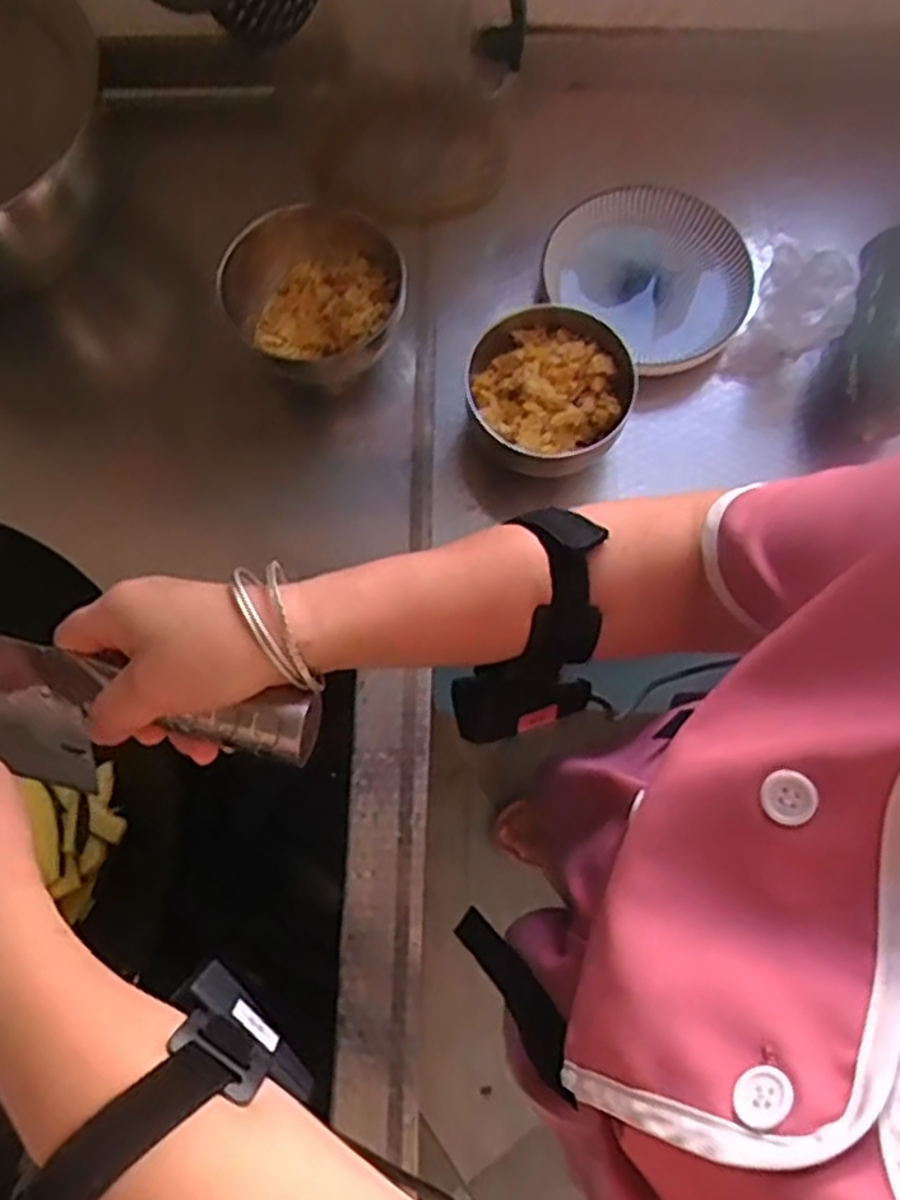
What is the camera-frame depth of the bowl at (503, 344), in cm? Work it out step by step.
Edges: (550, 305), (550, 479)
Actual span parallel to the image plane ~ 13.7 cm
Span in the image = 479 - 305 = 174 px
Focal length ~ 850 px
Depth = focal length * actual span / span in the image = 850 * 13.7 / 174 = 66.9 cm
